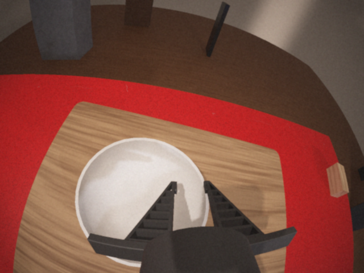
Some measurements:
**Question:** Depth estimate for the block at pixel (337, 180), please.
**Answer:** 21.2 cm.

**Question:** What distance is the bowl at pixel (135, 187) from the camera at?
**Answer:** 16.0 cm.

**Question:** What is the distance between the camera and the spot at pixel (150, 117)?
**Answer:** 22.1 cm.

